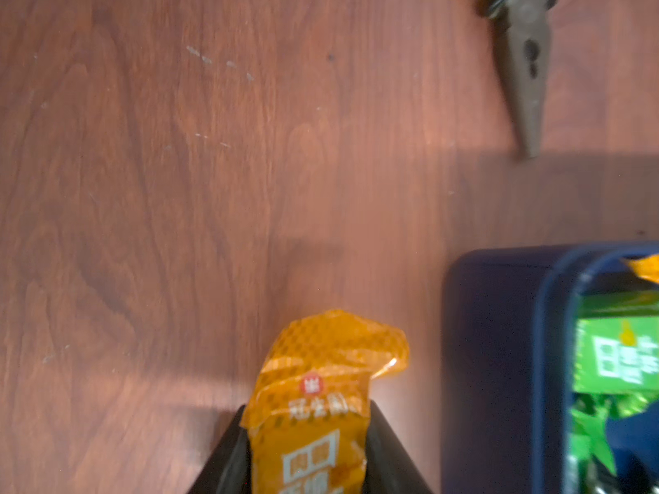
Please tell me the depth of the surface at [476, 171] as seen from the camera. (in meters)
approx. 0.147 m
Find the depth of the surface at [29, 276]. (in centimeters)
approx. 11.8 cm
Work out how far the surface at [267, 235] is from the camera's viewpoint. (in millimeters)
approx. 131 mm
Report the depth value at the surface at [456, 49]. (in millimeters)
approx. 147 mm
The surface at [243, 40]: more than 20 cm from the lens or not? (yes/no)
no
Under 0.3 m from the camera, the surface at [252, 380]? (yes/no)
yes
